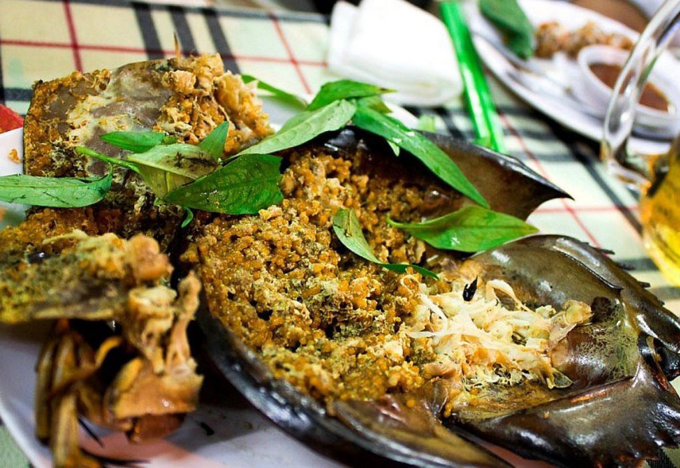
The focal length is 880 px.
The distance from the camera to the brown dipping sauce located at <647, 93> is 63 centimetres.
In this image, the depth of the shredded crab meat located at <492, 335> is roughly 36 centimetres.
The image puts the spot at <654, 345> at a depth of 36 centimetres.
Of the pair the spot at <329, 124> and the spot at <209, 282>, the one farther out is the spot at <329, 124>.
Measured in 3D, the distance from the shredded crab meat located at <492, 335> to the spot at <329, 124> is 12 centimetres.
